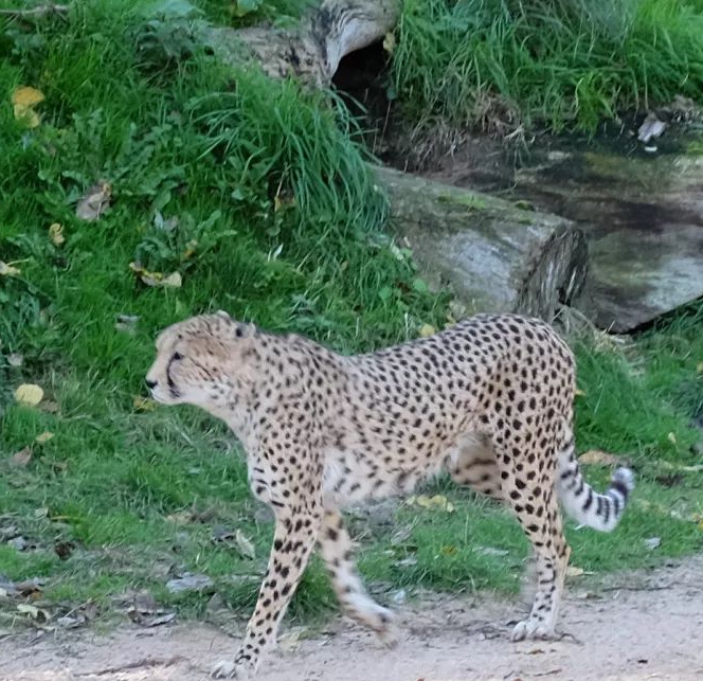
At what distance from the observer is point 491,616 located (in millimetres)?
11616

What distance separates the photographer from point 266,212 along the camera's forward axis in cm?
1589

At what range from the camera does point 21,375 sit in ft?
46.3

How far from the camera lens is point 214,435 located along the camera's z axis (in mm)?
14141

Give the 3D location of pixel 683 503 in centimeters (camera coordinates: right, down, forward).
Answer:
(132, 65, 1391)

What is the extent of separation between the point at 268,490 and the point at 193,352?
48 centimetres

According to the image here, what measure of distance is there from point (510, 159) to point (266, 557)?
637 centimetres

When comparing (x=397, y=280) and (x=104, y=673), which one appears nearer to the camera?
(x=104, y=673)

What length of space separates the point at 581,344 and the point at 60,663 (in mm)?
6127

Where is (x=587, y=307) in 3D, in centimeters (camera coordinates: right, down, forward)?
(116, -16, 1714)

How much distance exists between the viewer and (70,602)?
37.0ft

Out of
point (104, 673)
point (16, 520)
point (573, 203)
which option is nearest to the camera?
point (104, 673)

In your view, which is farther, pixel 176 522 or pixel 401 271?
pixel 401 271

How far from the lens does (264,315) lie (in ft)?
49.4

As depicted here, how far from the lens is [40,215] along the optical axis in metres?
15.3

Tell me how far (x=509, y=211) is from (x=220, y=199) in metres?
1.44

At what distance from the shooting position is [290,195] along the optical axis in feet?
52.7

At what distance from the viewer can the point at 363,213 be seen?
53.1ft

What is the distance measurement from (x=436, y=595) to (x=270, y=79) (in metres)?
5.30

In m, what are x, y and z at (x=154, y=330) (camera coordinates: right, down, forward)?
(-0.83, -0.04, 14.74)

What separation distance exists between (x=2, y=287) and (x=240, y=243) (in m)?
1.35

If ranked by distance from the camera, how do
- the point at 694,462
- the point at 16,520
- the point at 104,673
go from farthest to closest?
the point at 694,462
the point at 16,520
the point at 104,673

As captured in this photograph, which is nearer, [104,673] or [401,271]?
[104,673]
